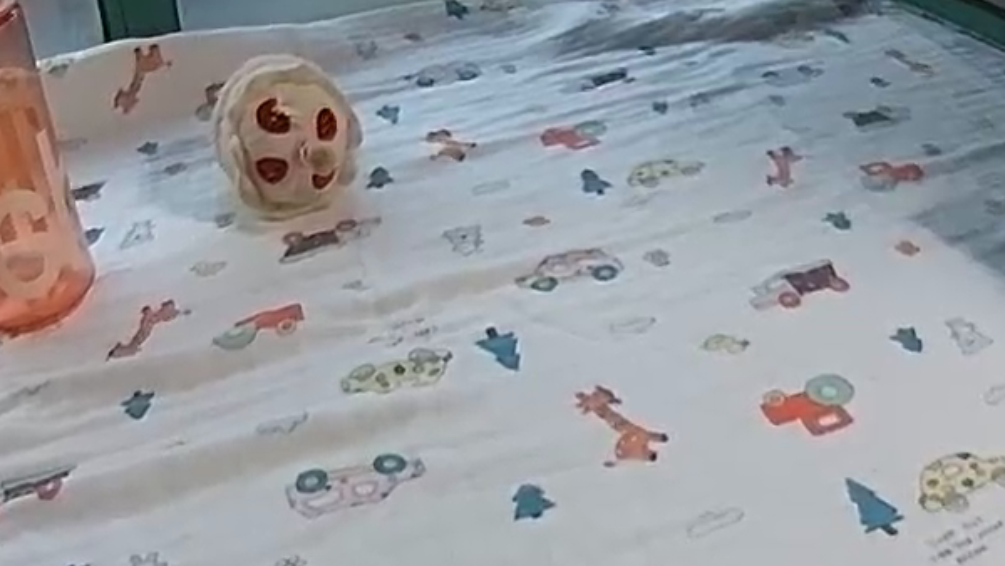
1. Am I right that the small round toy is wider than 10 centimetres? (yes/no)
No
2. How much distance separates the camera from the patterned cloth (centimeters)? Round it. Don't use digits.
Forty-two centimetres
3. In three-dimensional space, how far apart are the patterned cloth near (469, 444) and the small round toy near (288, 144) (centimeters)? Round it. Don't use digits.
Twenty-two centimetres
